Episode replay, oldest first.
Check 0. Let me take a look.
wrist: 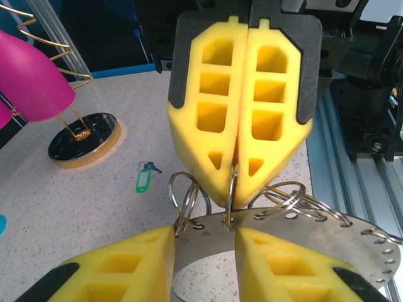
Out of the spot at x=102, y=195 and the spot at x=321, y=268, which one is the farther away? the spot at x=102, y=195
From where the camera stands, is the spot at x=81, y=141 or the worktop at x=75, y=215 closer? the worktop at x=75, y=215
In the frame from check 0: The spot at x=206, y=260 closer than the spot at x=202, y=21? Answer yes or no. no
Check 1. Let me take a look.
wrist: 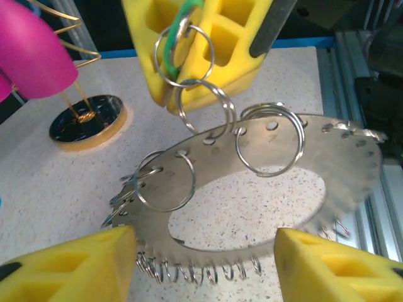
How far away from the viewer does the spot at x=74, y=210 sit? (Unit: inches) 14.3 in
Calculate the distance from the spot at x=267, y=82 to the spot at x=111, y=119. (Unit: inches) 12.6 in
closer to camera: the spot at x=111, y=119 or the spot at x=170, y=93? the spot at x=170, y=93
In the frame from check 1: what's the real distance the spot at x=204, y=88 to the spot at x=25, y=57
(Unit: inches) 12.0 in
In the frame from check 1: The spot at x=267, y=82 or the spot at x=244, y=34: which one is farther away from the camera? the spot at x=267, y=82
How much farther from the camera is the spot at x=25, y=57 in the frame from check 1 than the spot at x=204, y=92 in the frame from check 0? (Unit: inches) 7.7 in
